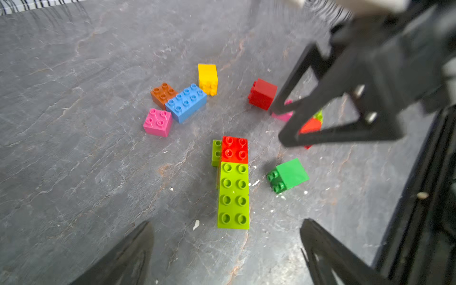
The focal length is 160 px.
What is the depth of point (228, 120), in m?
0.281
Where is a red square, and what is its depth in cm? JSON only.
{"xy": [235, 150], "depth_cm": 19.2}
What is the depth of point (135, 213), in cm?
19.7
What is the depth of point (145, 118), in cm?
25.7
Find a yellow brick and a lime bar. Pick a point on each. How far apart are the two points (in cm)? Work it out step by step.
Yellow brick: at (208, 78), depth: about 27.3 cm
Lime bar: at (232, 197), depth: about 16.7 cm
Offset across the image: about 16.0 cm
Depth offset = 27.3 - 16.7 = 10.6 cm
Total distance = sqrt(offset across the image^2 + depth offset^2) = sqrt(16.0^2 + 10.6^2) = 19.2 cm
